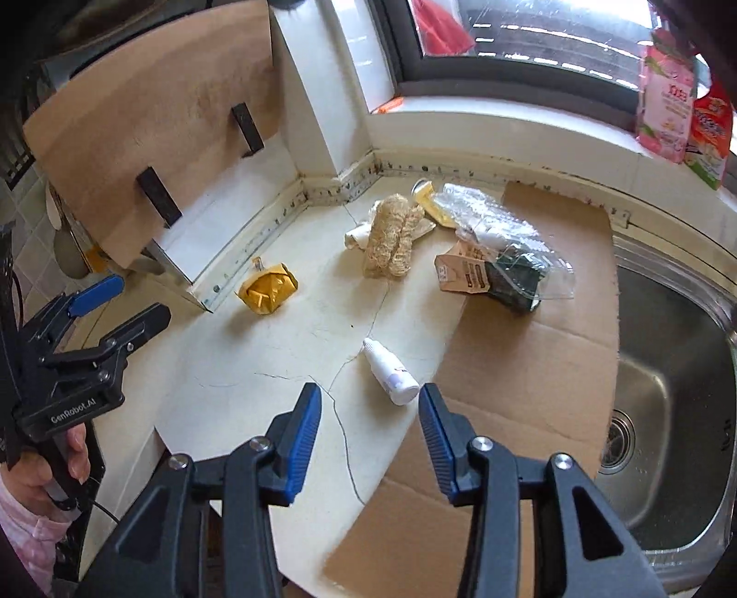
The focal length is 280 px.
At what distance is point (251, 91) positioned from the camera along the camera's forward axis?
9.89 inches

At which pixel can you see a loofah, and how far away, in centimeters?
[392, 242], 26.9 centimeters

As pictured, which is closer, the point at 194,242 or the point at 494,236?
the point at 494,236

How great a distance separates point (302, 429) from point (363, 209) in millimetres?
372

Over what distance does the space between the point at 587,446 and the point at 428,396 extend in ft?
0.557

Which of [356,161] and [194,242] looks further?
[356,161]

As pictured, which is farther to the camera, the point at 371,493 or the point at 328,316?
the point at 328,316

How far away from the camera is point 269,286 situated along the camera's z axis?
312 mm

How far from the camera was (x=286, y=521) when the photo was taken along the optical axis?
0.610 ft

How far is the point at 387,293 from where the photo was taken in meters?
0.298

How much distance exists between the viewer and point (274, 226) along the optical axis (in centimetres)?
42.7

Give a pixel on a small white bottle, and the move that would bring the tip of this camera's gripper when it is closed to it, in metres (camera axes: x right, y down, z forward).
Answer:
(389, 371), offset (0.015, 0.008, 0.091)

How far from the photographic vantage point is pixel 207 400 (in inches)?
10.86

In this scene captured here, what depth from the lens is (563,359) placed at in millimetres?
200

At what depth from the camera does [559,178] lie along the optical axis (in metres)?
0.299

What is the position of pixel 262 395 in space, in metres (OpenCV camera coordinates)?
(-0.109, 0.082, 0.264)

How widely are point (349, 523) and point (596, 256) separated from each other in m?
0.371

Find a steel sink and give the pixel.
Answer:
(673, 377)

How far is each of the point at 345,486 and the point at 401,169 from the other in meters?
0.468

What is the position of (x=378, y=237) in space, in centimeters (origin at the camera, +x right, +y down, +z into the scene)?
(0.9, -7.9, 27.6)

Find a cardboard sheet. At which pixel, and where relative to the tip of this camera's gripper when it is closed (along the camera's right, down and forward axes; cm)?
(530, 350), offset (13.8, -0.6, 8.5)
